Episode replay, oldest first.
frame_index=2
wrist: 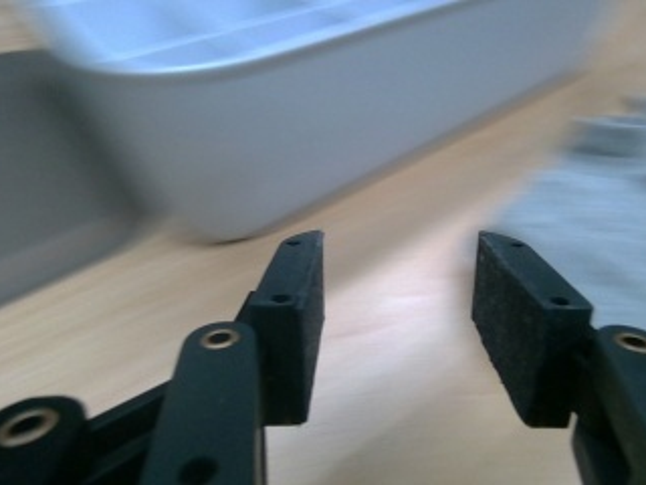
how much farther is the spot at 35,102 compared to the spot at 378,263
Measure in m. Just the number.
0.087
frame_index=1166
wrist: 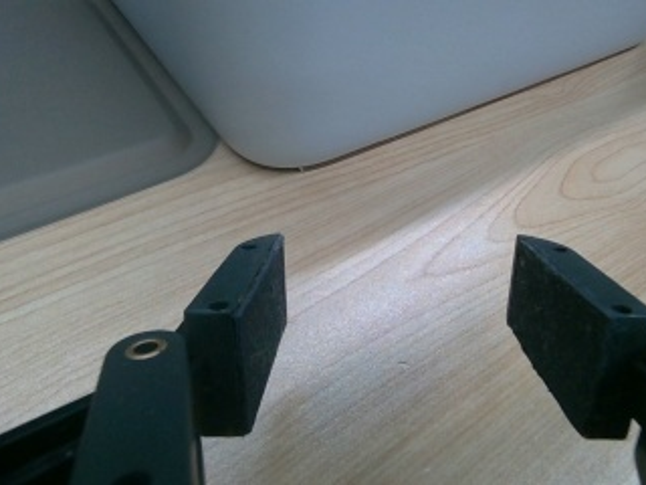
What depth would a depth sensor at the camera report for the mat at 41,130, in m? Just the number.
0.182
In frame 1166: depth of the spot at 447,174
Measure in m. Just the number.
0.178
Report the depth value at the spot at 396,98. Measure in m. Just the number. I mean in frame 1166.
0.168
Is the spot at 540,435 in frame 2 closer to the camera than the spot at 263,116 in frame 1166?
yes
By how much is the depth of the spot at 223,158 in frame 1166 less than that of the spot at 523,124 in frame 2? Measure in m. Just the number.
0.068
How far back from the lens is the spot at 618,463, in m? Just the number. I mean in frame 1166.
0.106
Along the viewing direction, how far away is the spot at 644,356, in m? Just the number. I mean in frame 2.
0.060
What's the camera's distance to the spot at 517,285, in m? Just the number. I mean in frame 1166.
0.093
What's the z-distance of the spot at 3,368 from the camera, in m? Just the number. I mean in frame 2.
0.152
